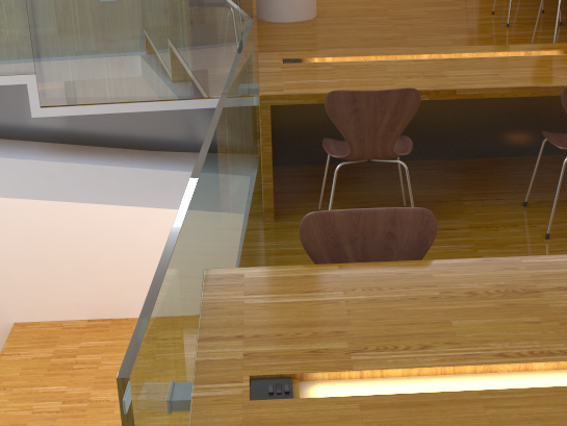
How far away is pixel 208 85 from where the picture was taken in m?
4.73

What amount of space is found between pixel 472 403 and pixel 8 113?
365cm

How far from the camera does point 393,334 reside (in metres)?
2.15

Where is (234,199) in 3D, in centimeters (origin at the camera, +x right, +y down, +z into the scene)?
(-19, -5, 364)

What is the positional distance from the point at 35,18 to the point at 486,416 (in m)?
3.38

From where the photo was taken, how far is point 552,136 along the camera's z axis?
405 cm

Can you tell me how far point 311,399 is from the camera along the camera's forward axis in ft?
6.32

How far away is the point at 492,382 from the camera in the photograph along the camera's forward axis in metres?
2.00

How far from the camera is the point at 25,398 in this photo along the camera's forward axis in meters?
8.21

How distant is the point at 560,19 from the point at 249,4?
2544mm

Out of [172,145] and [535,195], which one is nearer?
[535,195]

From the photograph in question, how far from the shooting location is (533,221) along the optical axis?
416cm

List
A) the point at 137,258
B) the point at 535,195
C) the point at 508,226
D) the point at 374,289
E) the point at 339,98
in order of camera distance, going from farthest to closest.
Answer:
1. the point at 137,258
2. the point at 535,195
3. the point at 508,226
4. the point at 339,98
5. the point at 374,289

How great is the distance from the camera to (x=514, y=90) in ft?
13.2

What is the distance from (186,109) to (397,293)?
9.52 feet

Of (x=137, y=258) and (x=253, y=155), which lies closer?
(x=253, y=155)

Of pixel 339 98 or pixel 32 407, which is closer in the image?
pixel 339 98

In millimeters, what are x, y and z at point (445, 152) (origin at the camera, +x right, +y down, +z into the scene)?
(865, -321, 4894)

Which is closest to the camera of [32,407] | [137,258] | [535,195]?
[535,195]

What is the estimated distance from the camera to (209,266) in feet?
9.44

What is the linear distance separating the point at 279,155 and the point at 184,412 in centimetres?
264

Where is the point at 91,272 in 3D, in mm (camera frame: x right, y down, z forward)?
(-1916, 590, 9238)

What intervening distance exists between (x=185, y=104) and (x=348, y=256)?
232cm
